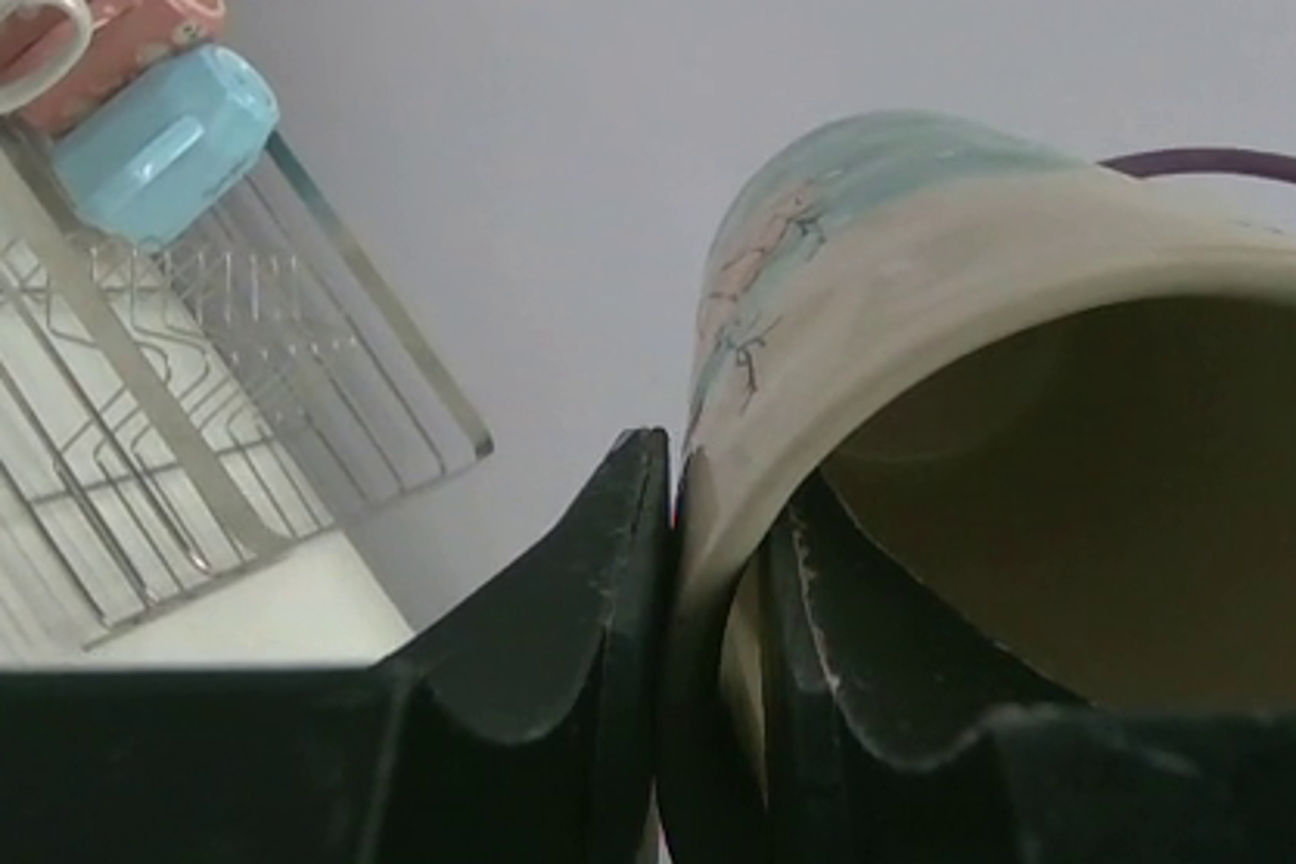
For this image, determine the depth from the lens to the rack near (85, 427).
59.1 cm.
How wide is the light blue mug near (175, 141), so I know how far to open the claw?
7.8 cm.
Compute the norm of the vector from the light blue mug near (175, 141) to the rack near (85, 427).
17.2 cm.
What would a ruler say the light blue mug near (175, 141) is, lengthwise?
12.6 cm.
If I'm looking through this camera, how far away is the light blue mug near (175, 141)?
67.3 cm.
